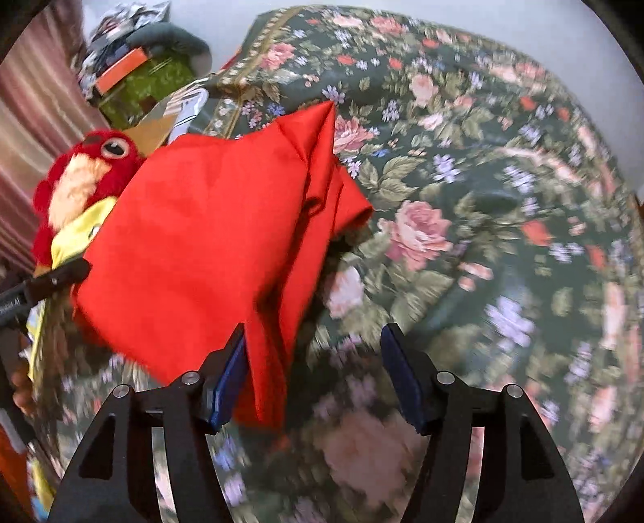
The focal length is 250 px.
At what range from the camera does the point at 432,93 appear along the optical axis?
0.227m

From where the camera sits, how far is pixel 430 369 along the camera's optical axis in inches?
2.96

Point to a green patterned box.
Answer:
(152,80)

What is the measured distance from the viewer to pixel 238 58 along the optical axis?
0.247 meters

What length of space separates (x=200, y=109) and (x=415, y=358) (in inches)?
14.72

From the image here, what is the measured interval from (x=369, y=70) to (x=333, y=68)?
0.045 meters

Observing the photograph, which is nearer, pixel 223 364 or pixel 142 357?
pixel 223 364

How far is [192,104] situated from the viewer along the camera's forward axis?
0.273 metres

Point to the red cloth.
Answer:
(201, 242)

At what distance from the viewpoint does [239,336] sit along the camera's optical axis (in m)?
0.097

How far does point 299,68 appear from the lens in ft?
0.789

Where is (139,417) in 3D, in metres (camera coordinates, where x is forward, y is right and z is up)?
(0.052, -0.058, -0.049)

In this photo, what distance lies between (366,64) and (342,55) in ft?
0.107

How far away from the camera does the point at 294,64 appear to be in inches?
9.39

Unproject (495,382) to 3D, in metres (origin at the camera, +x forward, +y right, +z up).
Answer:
(0.093, 0.088, -0.060)

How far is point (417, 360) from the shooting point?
0.263 feet

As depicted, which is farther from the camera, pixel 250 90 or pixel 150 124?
pixel 150 124

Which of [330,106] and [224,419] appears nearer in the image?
[224,419]

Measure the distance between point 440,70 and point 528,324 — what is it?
12.87 inches
